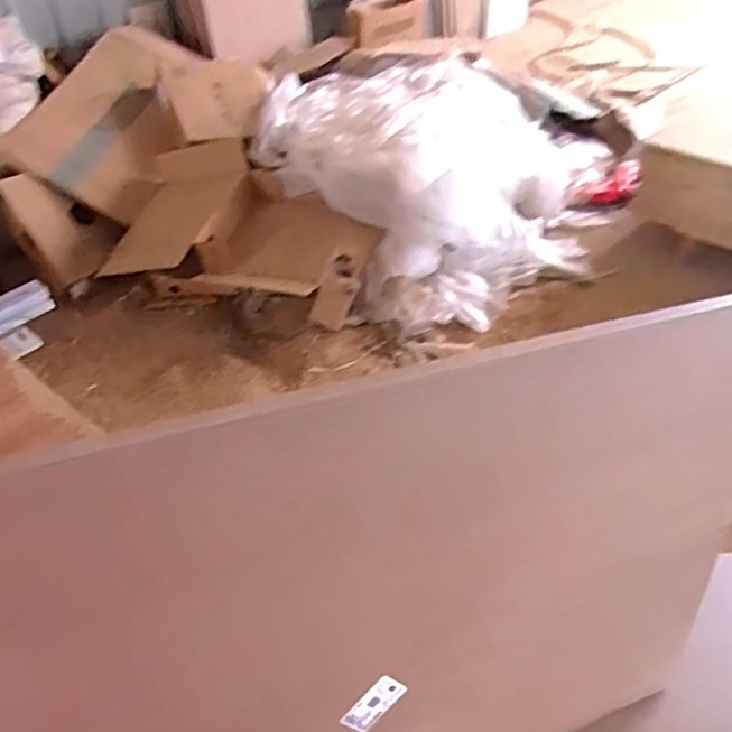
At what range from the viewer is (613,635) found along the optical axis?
0.770 m

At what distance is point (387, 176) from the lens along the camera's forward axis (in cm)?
268.2

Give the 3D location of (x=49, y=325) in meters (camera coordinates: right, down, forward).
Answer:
(-1.286, -0.168, 2.582)

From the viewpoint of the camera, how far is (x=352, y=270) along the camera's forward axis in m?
2.636

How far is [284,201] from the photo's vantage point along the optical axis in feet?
8.935

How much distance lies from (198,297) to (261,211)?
16.64 inches

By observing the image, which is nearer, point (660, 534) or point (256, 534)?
point (256, 534)

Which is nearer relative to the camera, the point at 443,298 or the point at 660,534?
the point at 660,534

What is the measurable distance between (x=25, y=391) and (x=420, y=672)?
0.779 meters

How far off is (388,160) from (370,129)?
0.432 feet

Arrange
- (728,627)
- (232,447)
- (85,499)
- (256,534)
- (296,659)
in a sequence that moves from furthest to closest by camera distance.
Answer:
1. (728,627)
2. (296,659)
3. (256,534)
4. (232,447)
5. (85,499)

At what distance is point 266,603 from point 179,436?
0.190 m

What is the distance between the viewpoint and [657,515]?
735mm

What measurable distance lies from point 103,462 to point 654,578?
639 mm

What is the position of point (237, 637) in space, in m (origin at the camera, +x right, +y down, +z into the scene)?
(-0.104, 0.219, 0.500)

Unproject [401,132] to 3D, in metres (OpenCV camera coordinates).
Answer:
(0.112, -0.853, 2.676)

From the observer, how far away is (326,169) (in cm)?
264.4

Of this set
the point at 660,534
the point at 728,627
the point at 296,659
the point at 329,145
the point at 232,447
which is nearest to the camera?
the point at 232,447

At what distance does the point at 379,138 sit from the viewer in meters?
2.661

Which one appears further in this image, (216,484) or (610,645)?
(610,645)

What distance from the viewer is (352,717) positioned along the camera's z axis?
0.578 metres

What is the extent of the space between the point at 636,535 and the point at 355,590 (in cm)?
34.4

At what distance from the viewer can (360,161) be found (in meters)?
2.649
